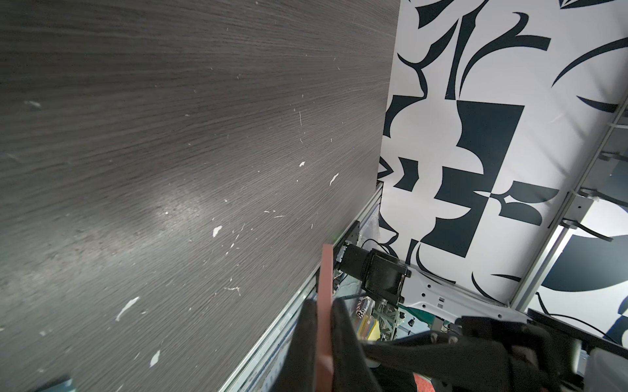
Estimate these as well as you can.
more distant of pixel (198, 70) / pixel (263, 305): pixel (263, 305)
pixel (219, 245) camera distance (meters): 0.210
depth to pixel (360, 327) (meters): 0.772
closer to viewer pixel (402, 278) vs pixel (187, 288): pixel (187, 288)
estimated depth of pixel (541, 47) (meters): 0.442
